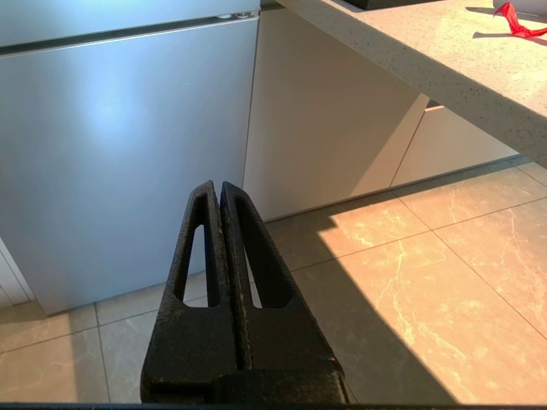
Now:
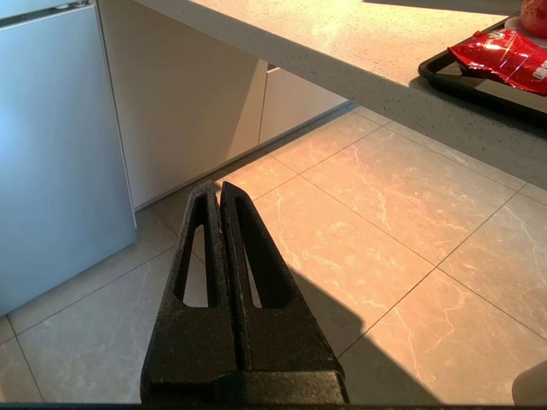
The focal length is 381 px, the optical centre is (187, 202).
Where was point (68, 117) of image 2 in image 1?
[200, 129]
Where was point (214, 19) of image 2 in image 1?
[411, 61]
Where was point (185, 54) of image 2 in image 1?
[338, 79]
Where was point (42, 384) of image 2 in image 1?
[112, 384]
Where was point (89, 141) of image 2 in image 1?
[214, 155]
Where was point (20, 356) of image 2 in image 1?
[98, 347]
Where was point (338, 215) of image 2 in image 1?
[474, 292]
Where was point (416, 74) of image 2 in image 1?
out of view
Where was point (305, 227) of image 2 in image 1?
[428, 295]
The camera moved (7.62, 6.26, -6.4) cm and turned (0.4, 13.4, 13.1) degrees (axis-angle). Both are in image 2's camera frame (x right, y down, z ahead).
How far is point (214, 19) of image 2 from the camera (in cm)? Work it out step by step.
Match in image 1: (411, 61)
Lens distortion: small
Without the rotation = (411, 61) rotated by (-0.4, -13.4, -13.1) degrees = (272, 43)
Disparity in x = 272 - 214 = 58 px
Pixels from centre = 272 - 187 = 85 px
Depth = (focal length · move right - pixels from centre · move ahead) / disparity = (381 · 7.62 - 85 · (-6.4)) / 58 = (2903.22 - (-544)) / 58 = 3447.22 / 58 = 59.4 cm
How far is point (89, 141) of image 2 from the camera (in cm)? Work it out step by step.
Match in image 1: (214, 155)
Lens distortion: small
Without the rotation = (214, 155) rotated by (-0.4, -13.4, -13.1) degrees = (114, 162)
Disparity in x = 114 - 89 = 25 px
Pixels from centre = 114 - 187 = -73 px
Depth = (focal length · move right - pixels from centre · move ahead) / disparity = (381 · 7.62 - (-73) · (-6.4)) / 25 = (2903.22 - 467.2) / 25 = 2436.02 / 25 = 97.4 cm
